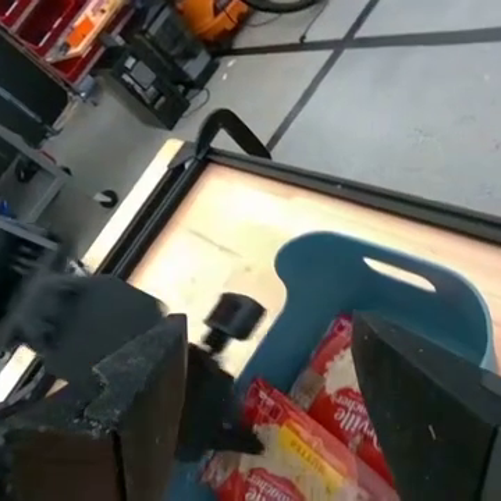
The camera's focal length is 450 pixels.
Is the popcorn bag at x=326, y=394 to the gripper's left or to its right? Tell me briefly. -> Right, as far as I can tell.
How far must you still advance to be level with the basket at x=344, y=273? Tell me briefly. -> That'd be 261 millimetres.
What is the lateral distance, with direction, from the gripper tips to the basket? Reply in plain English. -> 92 millimetres to the right to line up with the basket.
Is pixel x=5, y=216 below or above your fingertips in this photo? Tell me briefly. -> Pixel x=5, y=216 appears above the fingertips in the photo.
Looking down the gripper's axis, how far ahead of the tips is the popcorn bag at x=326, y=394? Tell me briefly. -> 229 millimetres more.
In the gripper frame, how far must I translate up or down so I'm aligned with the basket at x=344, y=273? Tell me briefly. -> Move the gripper 97 millimetres down.
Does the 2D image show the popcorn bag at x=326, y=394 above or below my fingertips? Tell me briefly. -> In the 2D image, the popcorn bag at x=326, y=394 is below the fingertips.
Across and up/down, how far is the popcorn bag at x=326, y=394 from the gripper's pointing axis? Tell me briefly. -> Shift 78 millimetres to the right and 198 millimetres down.
